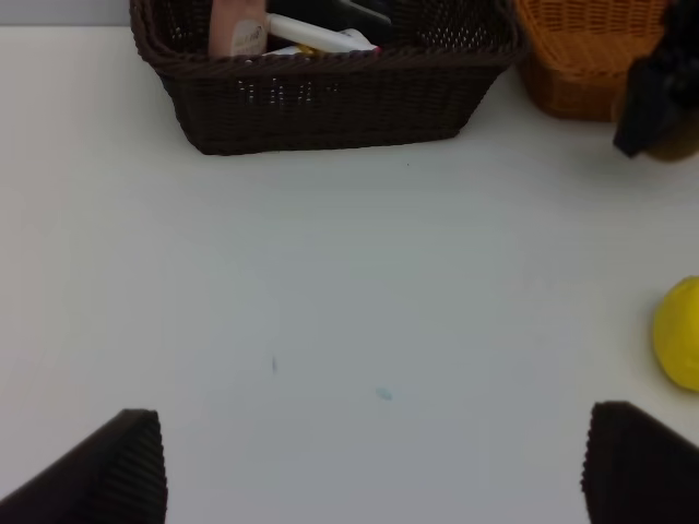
Looking through the camera, the spot at pixel x=592, y=71 is about 57.6 centimetres away.
The spot at pixel x=288, y=49 is at a depth of 54.5 centimetres.
Along the camera's viewing axis, the spot at pixel x=243, y=151 is 53.7 centimetres out.
